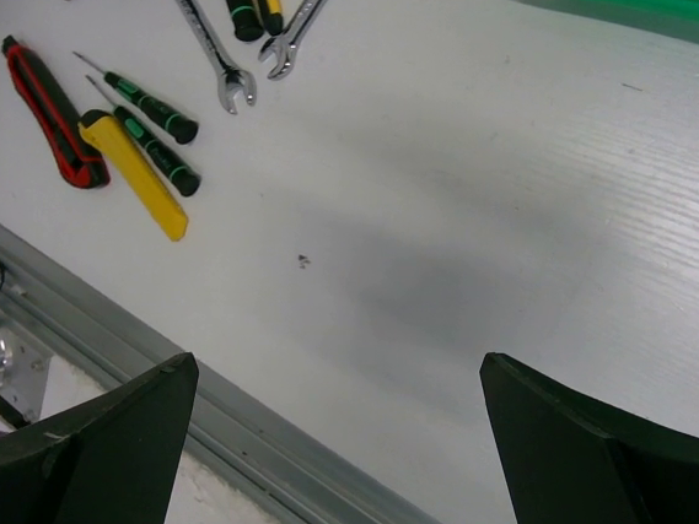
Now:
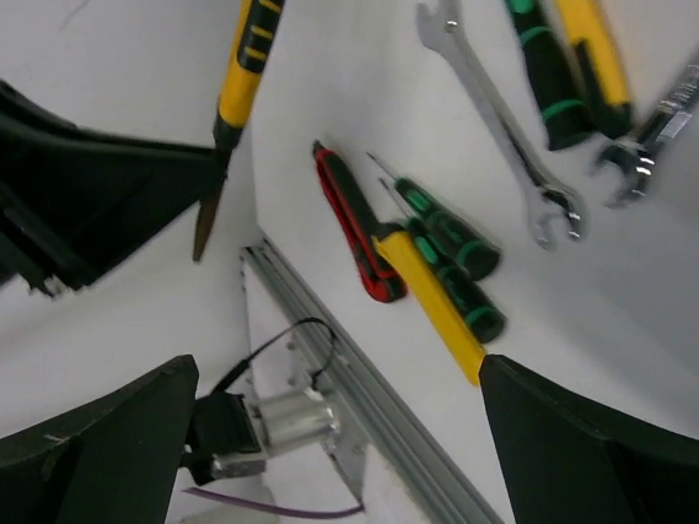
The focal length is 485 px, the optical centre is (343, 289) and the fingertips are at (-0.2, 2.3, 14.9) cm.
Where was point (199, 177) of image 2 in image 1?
out of view
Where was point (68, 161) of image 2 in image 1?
out of view
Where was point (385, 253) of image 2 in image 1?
[90, 137]
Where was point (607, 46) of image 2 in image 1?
out of view
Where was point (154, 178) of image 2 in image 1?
out of view
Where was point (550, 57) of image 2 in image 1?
out of view
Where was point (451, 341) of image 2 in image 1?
[153, 206]
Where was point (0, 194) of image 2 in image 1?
out of view
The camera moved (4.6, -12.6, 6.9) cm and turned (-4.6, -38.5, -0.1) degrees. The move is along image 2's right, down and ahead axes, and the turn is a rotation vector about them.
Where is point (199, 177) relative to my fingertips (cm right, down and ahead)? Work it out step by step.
Same point in image 1: out of view, so can't triangulate
Depth by eye ≈ 23.5 cm
Right of the camera = (x − centre x) × depth ÷ focal length = (199 − 343) × 23.5 ÷ 485 = -7.0 cm
Down from the camera = (y − centre y) × depth ÷ focal length = (177 − 289) × 23.5 ÷ 485 = -5.4 cm
Offset = (right, down, depth) − fingertips = (-7.0, -5.4, 23.5) − (-0.2, 2.3, 14.9) = (-6.8, -7.7, 8.6) cm
Between the fingers? no
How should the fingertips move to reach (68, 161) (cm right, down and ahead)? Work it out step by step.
Same point in image 1: out of view, so can't triangulate
Depth by eye ≈ 21.4 cm
Right of the camera ≈ -12.3 cm
Down from the camera ≈ -5.7 cm
Offset = (right, down, depth) − fingertips = (-12.3, -5.7, 21.4) − (-0.2, 2.3, 14.9) = (-12.1, -8.0, 6.5) cm
Between the fingers? no
